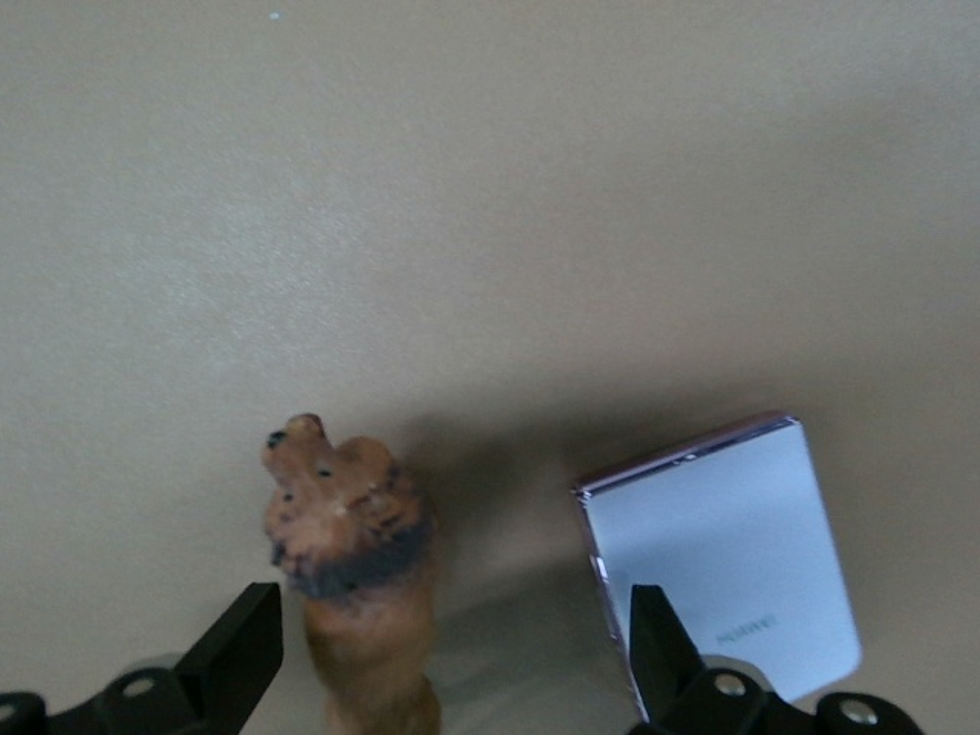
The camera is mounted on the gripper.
[request] nearest to the jaws — the phone at 732,556 or the lion statue at 356,588?
[reply] The lion statue
